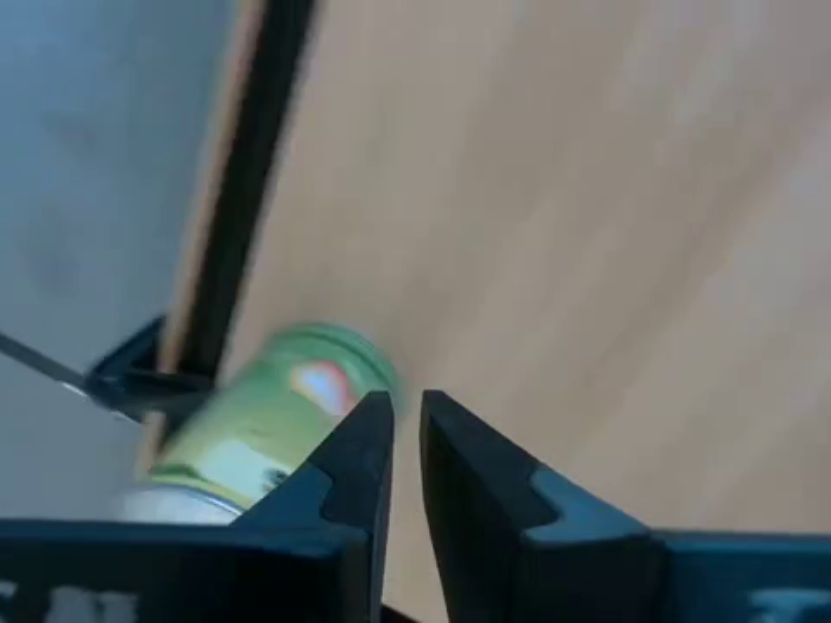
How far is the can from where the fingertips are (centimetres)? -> 8 cm
